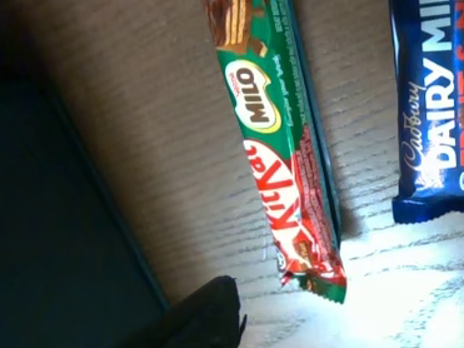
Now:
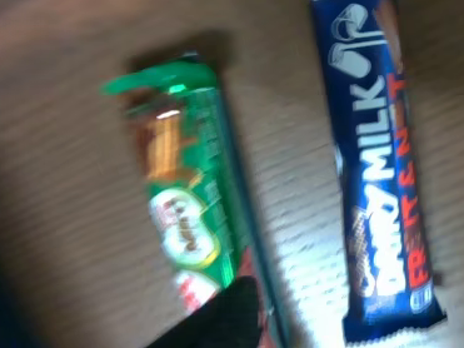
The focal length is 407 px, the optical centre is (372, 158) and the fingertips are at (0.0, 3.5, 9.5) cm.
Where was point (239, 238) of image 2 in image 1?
[298, 114]
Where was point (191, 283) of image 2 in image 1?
[258, 150]
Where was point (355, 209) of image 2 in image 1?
[411, 84]
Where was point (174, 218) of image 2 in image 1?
[242, 87]
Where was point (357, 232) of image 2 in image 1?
[412, 107]
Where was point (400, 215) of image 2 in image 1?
[455, 91]
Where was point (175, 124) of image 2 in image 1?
out of view
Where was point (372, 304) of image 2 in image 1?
[422, 182]
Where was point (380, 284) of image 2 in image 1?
[432, 162]
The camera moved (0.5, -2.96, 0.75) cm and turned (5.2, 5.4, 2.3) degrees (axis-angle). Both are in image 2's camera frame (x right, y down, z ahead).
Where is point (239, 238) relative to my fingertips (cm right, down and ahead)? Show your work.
Same point in image 1: (298, 114)
Lens distortion: small
With the camera's turn undone = (298, 114) rotated by (-5.2, -5.4, -2.3) degrees = (257, 154)
Shift in y = 154 - 238 = -84 px
Pixels from centre = 154 - 158 = -4 px
Depth = (focal length · move down - pixels from centre · move ahead) / shift = (407 · (-2.96) - (-4) · 0.75) / (-84) = (-1204.72 - (-3)) / (-84) = -1201.72 / (-84) = 14.3 cm
Right of the camera = (x - centre x) · depth / focal length = (239 - 372) · 14.3 / 407 = -4.7 cm
Down from the camera = (y - centre y) · depth / focal length = (238 - 158) · 14.3 / 407 = 2.8 cm
From the fingertips = (right, down, depth) - fingertips = (-4.7, 2.8, 14.3) - (0.0, 3.5, 9.5) = (-4.7, -0.7, 4.8) cm
Between the fingers? no
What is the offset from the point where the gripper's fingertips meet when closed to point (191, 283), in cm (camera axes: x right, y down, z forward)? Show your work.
Same point in image 1: (258, 150)
Lens distortion: small
With the camera's turn undone = (258, 150) rotated by (-5.2, -5.4, -2.3) degrees = (215, 193)
Shift in y = 193 - 283 = -90 px
Pixels from centre = 193 - 158 = 35 px
Depth = (focal length · move down - pixels from centre · move ahead) / shift = (407 · (-2.96) - 35 · 0.75) / (-90) = (-1204.72 - 26.25) / (-90) = -1230.97 / (-90) = 13.7 cm
Right of the camera = (x - centre x) · depth / focal length = (191 - 372) · 13.7 / 407 = -6.1 cm
Down from the camera = (y - centre y) · depth / focal length = (283 - 158) · 13.7 / 407 = 4.2 cm
From the fingertips = (right, down, depth) - fingertips = (-6.1, 4.2, 13.7) - (0.0, 3.5, 9.5) = (-6.1, 0.7, 4.2) cm
Between the fingers? no
